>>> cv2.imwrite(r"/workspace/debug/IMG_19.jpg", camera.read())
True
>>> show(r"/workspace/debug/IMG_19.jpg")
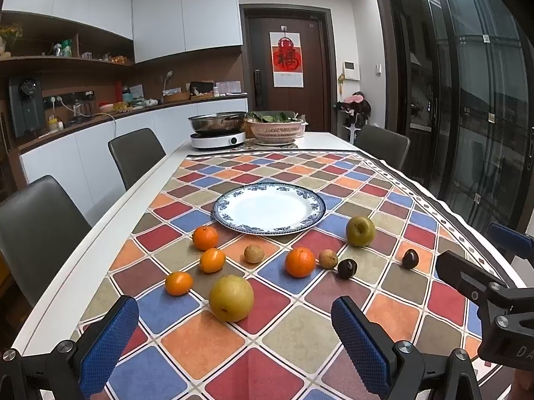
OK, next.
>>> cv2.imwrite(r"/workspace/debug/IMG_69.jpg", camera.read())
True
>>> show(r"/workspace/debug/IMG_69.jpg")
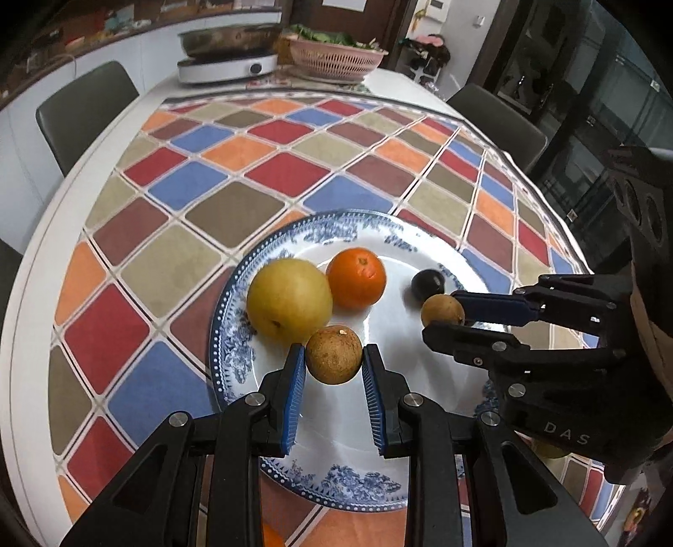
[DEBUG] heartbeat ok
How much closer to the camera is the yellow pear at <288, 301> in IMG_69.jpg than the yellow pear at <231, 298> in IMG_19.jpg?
10.1 centimetres.
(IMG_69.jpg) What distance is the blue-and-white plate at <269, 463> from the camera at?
10.9 centimetres.
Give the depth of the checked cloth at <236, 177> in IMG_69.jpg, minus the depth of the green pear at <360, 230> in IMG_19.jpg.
-8.4 centimetres.
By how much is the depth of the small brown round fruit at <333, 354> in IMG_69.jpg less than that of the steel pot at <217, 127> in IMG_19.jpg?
80.3 centimetres.
